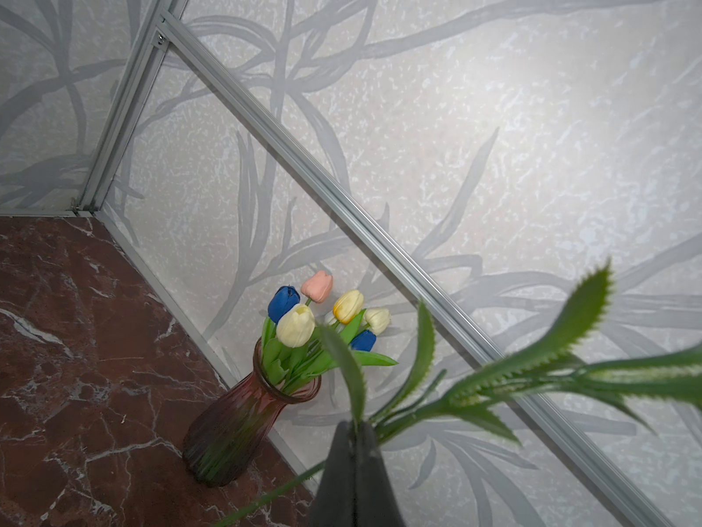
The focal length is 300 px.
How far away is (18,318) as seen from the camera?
0.414 metres

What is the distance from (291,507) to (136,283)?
18.72 inches

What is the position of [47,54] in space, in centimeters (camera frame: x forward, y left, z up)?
(47.0, 48.1, 31.1)

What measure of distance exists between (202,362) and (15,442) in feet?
0.803

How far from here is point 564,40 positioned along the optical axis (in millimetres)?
360

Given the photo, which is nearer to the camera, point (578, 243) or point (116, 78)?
point (578, 243)

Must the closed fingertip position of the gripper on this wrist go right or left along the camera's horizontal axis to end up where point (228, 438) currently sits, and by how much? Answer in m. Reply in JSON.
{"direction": "left", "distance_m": 0.164}

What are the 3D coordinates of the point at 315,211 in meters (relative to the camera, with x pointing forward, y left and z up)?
(0.500, 0.060, 0.082)

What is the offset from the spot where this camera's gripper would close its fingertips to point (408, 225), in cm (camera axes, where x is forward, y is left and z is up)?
(35.7, -8.8, 10.5)

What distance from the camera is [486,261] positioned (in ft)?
1.373

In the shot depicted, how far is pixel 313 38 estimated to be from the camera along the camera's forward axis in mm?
465

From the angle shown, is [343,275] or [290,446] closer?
[343,275]

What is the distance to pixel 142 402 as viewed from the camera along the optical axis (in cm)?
44.2

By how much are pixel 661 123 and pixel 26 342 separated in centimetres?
83.7

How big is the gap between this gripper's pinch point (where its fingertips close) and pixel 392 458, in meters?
0.493

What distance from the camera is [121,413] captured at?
1.363ft

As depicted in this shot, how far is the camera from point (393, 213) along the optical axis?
0.455 metres

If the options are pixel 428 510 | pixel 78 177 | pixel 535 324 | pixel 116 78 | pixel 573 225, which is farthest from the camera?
pixel 78 177

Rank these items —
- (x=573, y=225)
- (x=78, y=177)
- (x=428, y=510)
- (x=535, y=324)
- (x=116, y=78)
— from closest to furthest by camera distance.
(x=573, y=225)
(x=535, y=324)
(x=428, y=510)
(x=116, y=78)
(x=78, y=177)

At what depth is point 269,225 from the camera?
0.535 m

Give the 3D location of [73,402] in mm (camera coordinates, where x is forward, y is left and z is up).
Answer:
(389, 368, -172)

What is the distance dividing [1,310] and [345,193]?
19.78 inches

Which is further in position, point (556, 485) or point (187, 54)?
point (187, 54)

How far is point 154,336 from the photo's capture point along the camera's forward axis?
0.527 m

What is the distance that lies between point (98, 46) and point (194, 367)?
54.5cm

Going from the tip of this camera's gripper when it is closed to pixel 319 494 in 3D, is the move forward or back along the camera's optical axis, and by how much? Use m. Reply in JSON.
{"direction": "back", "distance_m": 0.029}

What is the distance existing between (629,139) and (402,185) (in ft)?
0.890
